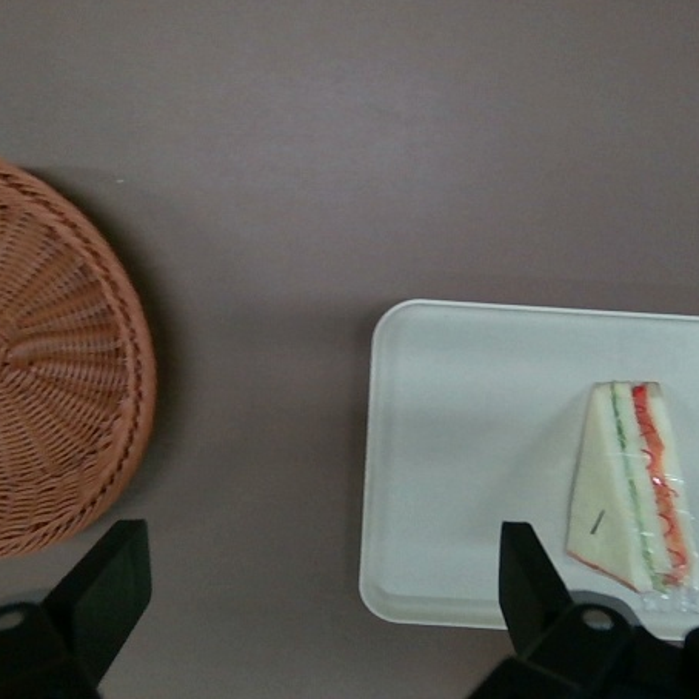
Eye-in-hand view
the round reddish-brown wicker basket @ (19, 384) left/right of gripper:
left
the tray @ (481, 387) left/right from fingers (m):
0.095 right
axial distance tip to the round reddish-brown wicker basket (m):
0.285
remaining end effector advance to the tray @ (481, 387) (m):
0.285
